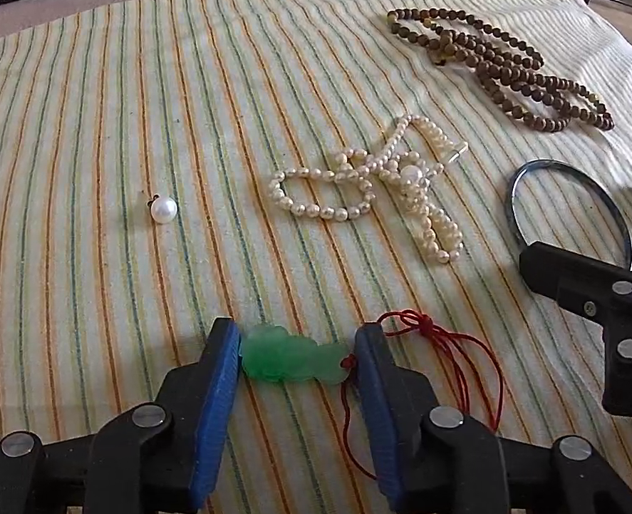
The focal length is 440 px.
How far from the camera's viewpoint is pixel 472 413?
12.0 cm

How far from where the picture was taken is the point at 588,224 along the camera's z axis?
0.554 feet

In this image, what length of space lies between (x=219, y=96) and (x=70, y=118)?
0.220 feet

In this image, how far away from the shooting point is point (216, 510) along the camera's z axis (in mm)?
97

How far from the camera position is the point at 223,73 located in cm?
18.5

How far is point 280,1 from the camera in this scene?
0.232 metres

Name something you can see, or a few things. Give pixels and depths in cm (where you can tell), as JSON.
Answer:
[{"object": "green jade pendant", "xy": [291, 363], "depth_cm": 11.9}, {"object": "red cord", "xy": [427, 325]}, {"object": "pearl necklace", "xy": [411, 178]}, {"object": "loose pearl", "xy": [162, 208], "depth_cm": 13.6}]

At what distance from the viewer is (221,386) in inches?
3.69

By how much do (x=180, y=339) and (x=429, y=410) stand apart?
0.071 meters

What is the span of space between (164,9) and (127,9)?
22mm

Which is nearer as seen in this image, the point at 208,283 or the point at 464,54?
the point at 208,283

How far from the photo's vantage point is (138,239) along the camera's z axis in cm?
13.4

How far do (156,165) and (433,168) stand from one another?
0.107 metres

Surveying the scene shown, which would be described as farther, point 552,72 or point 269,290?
point 552,72

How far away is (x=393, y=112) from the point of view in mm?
184

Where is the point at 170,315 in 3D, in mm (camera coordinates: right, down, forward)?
(-42, 18, 123)

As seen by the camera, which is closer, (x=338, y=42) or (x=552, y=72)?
(x=338, y=42)

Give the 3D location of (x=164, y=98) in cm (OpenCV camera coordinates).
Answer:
(-6.6, -6.8, 17.3)
